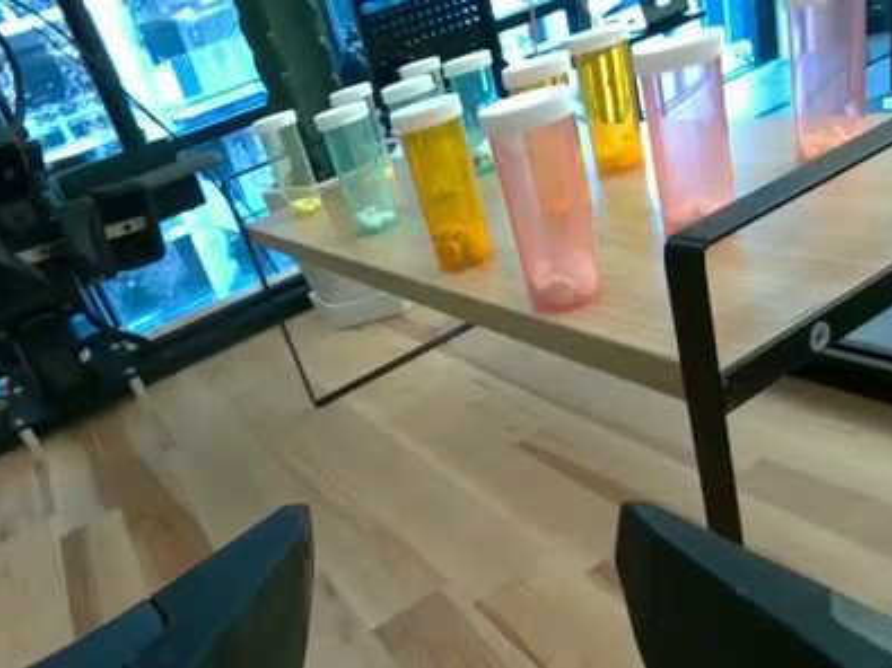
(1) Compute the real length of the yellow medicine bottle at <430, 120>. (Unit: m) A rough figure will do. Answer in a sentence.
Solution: Measured along its longest side, the yellow medicine bottle at <430, 120> is about 0.06 meters.
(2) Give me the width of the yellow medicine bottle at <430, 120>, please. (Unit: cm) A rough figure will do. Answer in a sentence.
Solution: The width of the yellow medicine bottle at <430, 120> is 2 centimeters.
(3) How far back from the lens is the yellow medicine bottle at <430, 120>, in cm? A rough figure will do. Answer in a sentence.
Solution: The camera is separated from the yellow medicine bottle at <430, 120> by 26 centimeters.
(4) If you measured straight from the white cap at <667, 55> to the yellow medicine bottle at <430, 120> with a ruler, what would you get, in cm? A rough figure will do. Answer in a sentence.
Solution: Between the white cap at <667, 55> and the yellow medicine bottle at <430, 120>, the distance is 8 centimeters.
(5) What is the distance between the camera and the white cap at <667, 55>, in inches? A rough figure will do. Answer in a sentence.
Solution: The white cap at <667, 55> has a depth from the camera of 8 inches.
